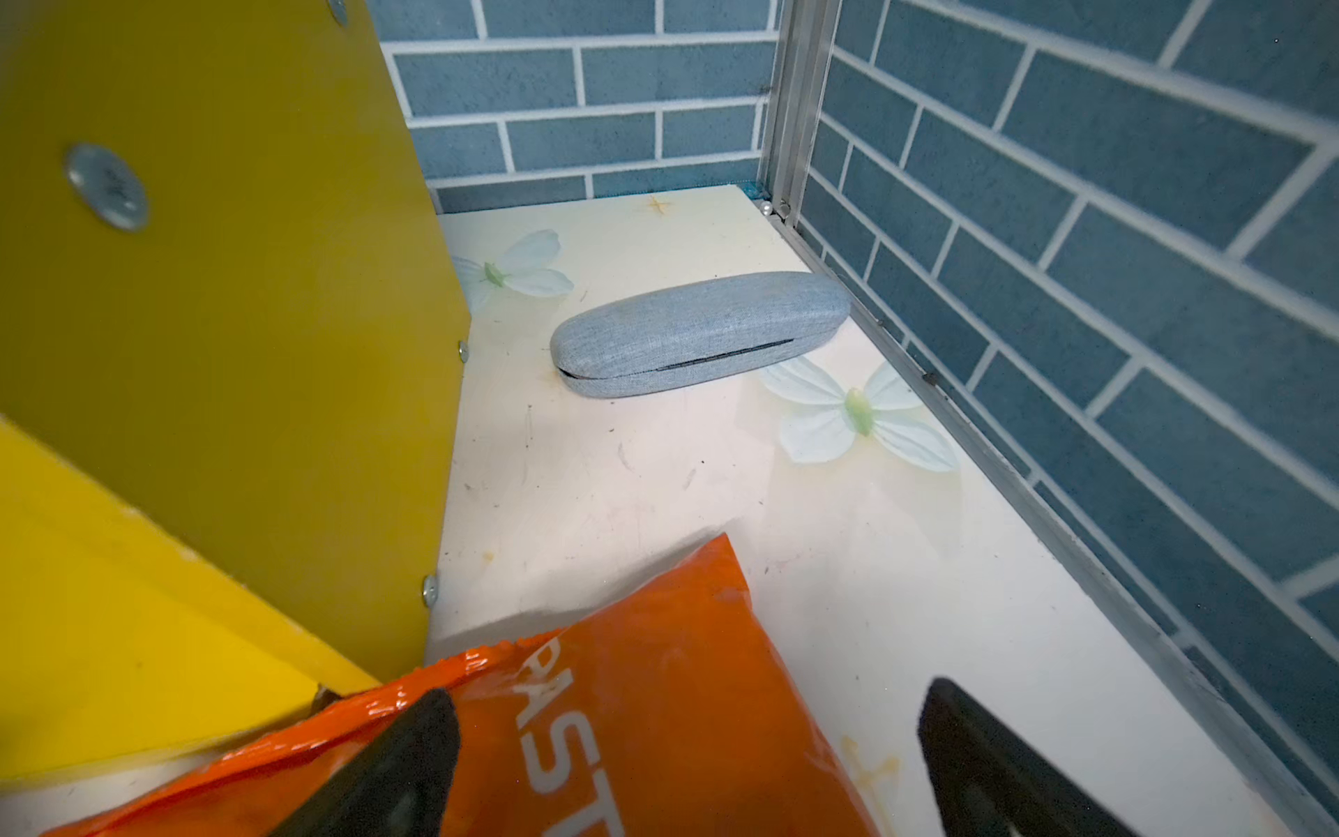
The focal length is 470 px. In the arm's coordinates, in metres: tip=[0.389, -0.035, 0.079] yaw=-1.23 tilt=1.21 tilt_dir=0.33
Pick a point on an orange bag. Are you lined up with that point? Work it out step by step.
Orange bag: at (634, 722)
Where the gripper would land, going straight down: (671, 735)
Gap right in the picture ≈ -0.009 m
Gap up in the picture ≈ 0.002 m
Picture right, in the arm's axes = (cos(yaw), sin(yaw)) = (cos(-1.23), sin(-1.23)) = (0.334, -0.942)
Picture up, in the arm's axes = (-sin(yaw), cos(yaw)) = (0.942, 0.334)
Move = gap right × picture right + gap up × picture up = -0.009 × (0.334, -0.942) + 0.002 × (0.942, 0.334) = (-0.001, 0.009) m
Target = tip + move = (0.389, -0.035) + (-0.001, 0.009) = (0.388, -0.026) m
Length of the move = √((-0.001)² + 0.009²) = 0.009 m
Lined up (within 0.02 m)? 0.009 < 0.02, so yes
